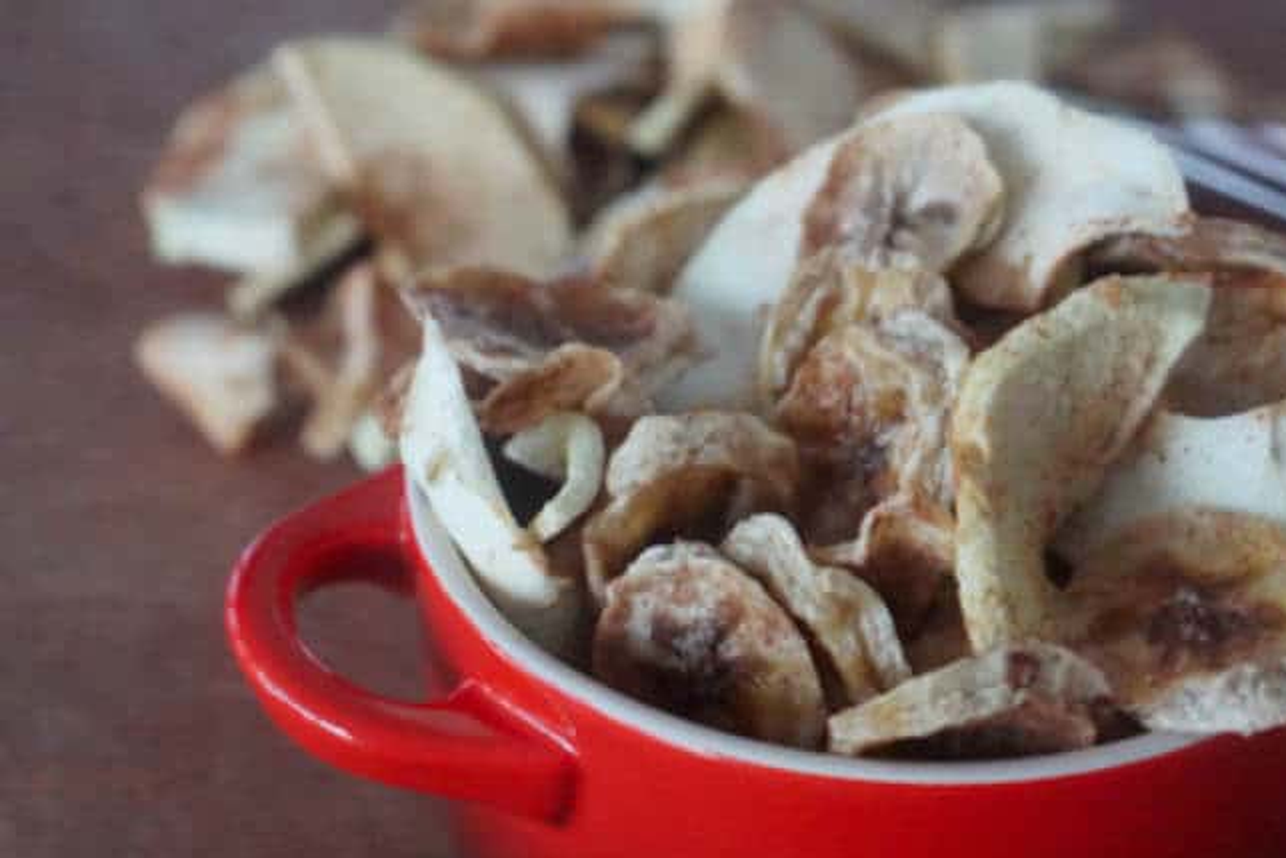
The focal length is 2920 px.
How far is the cinnamon dusted chip at (1275, 433) from where the picture was taken? Give it in millimeters.

About 294 millimetres.

Please report the distance between the lens and the curled apple slice at (1001, 263). Give it in millimeters.

About 318 millimetres.

How far back from the lens is the red ceramic pot at (797, 827)? Give it in millimeters.

About 285 millimetres.

From the curled apple slice at (1001, 263), how far is the red ceramic pot at (797, 827)? Give it in millimeters.

About 70 millimetres.

How far into the scene is the pot handle at (359, 715), counting from the camera? Give it in millimeters.

About 296 millimetres.

